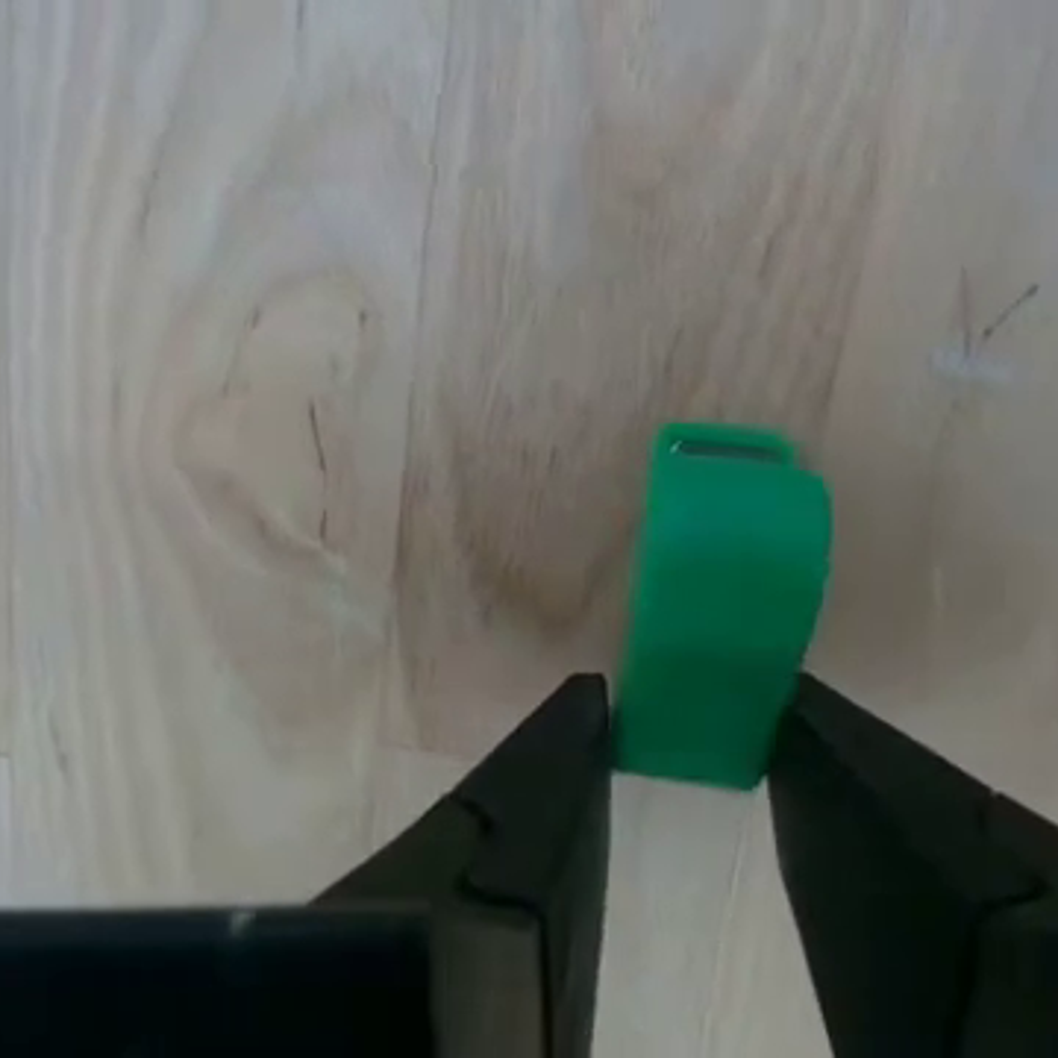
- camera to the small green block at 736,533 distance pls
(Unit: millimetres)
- It's roughly 90 millimetres from the lens.
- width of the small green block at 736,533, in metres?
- Roughly 0.018 metres.
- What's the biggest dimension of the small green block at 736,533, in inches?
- It's 1.5 inches long.
